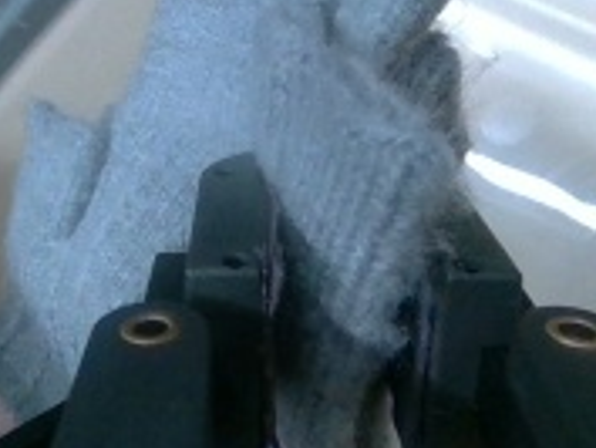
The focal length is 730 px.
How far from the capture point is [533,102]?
21.8cm

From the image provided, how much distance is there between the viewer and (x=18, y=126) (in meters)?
0.198

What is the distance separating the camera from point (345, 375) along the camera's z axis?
91mm

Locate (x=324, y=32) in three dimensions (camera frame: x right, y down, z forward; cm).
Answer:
(0.4, -2.7, 10.4)

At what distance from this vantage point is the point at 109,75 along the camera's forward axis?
0.211 m

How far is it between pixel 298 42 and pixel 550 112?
137 mm

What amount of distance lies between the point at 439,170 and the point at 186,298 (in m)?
0.035

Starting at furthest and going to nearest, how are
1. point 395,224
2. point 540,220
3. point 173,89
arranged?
point 540,220
point 173,89
point 395,224

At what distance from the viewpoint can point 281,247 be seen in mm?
94

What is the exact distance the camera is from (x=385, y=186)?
8.8cm

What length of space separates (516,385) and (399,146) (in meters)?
0.031

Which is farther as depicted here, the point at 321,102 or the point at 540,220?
the point at 540,220

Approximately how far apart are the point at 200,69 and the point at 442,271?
0.062m

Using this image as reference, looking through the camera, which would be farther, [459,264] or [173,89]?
[173,89]

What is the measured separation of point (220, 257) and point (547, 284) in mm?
140

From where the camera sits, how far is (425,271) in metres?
0.086

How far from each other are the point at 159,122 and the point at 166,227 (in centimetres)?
1.9

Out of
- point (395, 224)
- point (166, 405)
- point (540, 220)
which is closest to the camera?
point (166, 405)

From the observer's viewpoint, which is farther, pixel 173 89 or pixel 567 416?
pixel 173 89

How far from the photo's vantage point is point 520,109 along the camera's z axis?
0.219 metres

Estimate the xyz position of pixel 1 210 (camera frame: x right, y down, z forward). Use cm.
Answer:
(-8.7, -0.4, 20.9)

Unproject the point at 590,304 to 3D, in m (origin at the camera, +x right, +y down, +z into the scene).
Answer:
(0.074, 0.020, 0.193)

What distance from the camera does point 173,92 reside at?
0.128 m
